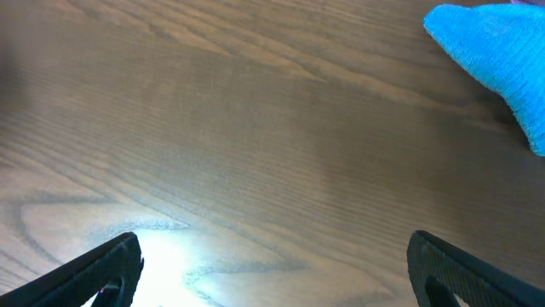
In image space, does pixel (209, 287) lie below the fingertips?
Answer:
yes
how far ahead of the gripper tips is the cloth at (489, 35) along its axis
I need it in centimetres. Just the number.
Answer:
21.0
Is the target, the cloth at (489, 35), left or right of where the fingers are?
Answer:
right
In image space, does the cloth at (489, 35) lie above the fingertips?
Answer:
yes
